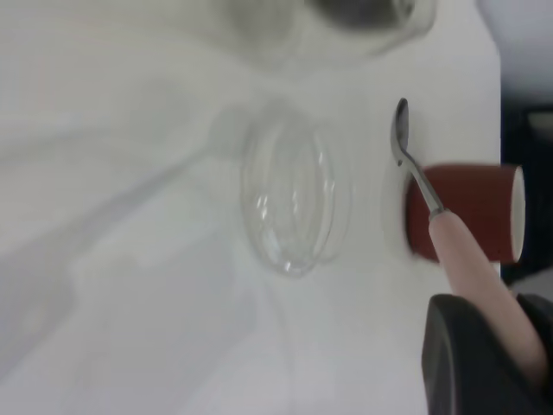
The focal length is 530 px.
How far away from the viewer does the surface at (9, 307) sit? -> 16.1cm
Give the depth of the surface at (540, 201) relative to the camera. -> 127.4cm
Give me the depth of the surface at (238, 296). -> 26.1cm
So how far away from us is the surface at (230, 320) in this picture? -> 25.5cm
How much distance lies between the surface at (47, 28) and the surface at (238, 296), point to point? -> 14.5cm
